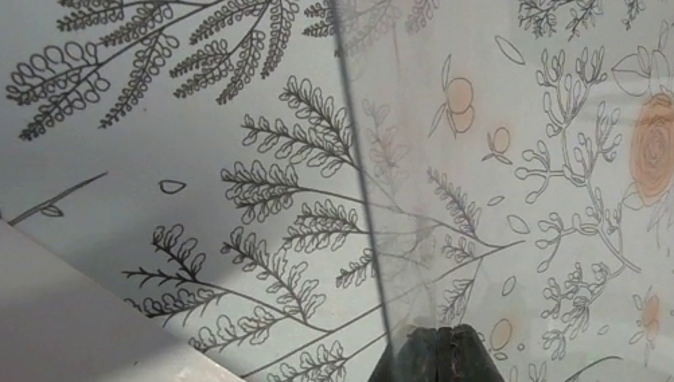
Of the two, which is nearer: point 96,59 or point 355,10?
point 96,59

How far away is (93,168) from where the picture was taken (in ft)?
0.310

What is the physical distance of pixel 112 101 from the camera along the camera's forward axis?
0.094m

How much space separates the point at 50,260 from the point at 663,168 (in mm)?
198

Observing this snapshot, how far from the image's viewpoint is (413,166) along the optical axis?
0.432ft

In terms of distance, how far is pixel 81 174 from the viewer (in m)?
0.094

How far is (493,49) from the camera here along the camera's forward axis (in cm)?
13.9

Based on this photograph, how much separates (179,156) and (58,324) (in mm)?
31

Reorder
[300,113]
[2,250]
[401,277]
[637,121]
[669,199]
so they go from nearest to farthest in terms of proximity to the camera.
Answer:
[2,250], [300,113], [401,277], [637,121], [669,199]

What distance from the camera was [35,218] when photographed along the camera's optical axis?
0.301 ft

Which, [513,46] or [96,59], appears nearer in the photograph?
[96,59]

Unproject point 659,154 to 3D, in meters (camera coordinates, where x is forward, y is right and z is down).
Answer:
(0.199, 0.118, -0.013)

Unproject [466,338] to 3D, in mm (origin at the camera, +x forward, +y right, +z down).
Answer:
(84, 19, 21)

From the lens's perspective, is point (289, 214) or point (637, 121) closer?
point (289, 214)

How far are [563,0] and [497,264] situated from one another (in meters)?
0.075

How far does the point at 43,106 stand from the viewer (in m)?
0.089

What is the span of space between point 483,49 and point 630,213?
97 millimetres

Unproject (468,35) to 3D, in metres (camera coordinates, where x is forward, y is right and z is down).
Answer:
(0.134, 0.031, -0.037)

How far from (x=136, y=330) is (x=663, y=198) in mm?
188

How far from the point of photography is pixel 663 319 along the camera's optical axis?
22.4cm

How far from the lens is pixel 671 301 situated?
0.739 feet

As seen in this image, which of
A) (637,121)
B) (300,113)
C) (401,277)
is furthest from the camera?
(637,121)
